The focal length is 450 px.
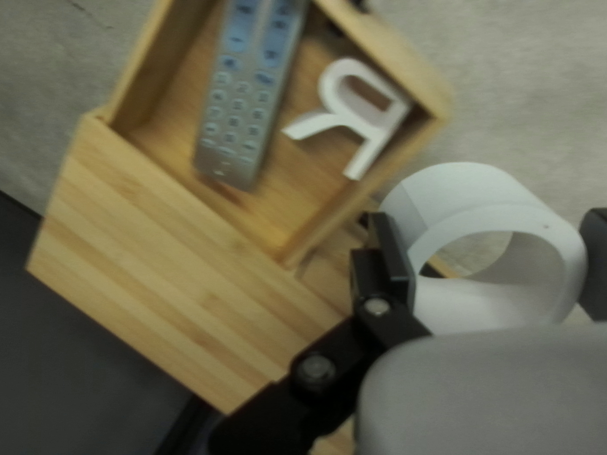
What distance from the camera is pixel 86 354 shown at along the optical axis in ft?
2.015

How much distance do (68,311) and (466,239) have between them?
20.80 inches

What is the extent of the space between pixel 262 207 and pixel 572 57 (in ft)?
0.848

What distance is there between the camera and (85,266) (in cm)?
37.8

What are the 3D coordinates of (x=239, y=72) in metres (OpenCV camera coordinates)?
(-0.042, -0.102, 0.302)

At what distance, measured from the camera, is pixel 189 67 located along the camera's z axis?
1.115 ft

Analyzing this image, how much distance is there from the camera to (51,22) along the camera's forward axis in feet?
1.523

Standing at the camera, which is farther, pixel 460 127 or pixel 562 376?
pixel 460 127

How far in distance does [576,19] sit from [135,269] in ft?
1.209

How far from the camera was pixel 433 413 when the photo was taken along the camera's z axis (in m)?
0.068

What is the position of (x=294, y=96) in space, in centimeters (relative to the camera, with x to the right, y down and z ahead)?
(-0.6, -9.3, 32.3)

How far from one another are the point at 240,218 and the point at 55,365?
379 millimetres

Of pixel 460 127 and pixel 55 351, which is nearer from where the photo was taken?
pixel 460 127

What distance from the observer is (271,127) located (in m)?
0.320

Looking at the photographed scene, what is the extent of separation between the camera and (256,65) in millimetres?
297

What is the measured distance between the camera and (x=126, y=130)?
346mm

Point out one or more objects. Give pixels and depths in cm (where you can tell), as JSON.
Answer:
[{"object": "remote", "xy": [249, 92], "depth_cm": 30.6}, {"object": "thick white ring", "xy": [471, 199]}, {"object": "open drawer", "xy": [408, 63], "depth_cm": 25.5}]

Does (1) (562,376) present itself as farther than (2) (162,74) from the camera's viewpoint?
No
